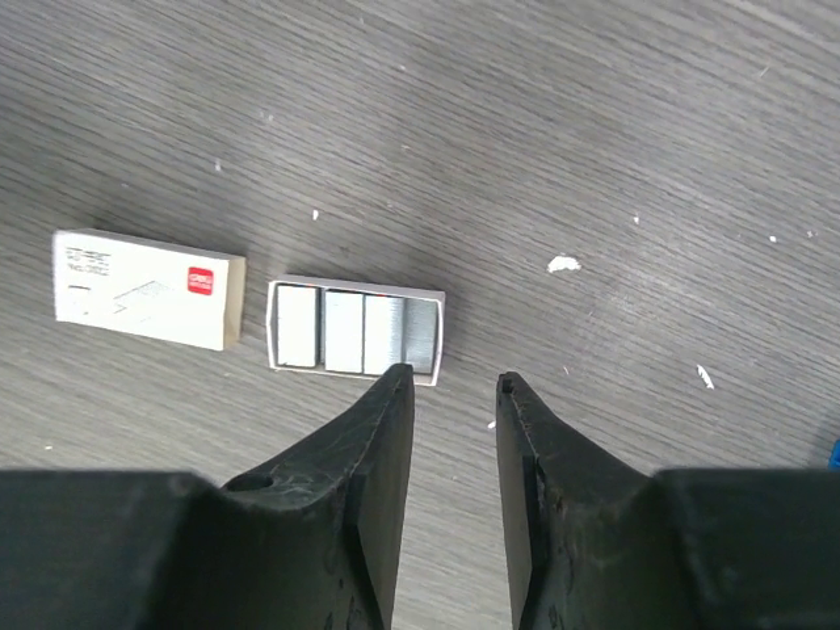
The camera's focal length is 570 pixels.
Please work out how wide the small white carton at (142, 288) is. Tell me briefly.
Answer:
The real width of the small white carton at (142, 288) is roughly 3.1 cm.
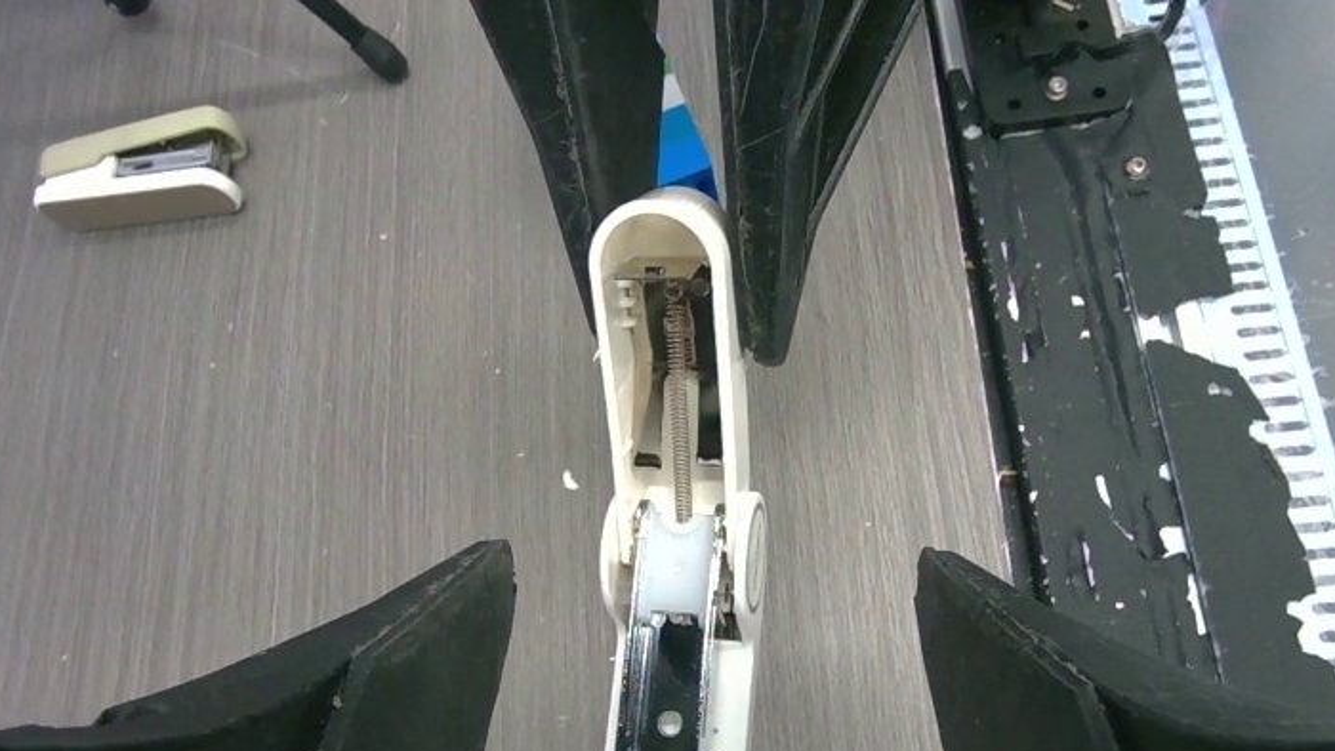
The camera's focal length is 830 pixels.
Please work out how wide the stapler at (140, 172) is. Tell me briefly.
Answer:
The real width of the stapler at (140, 172) is roughly 5.2 cm.
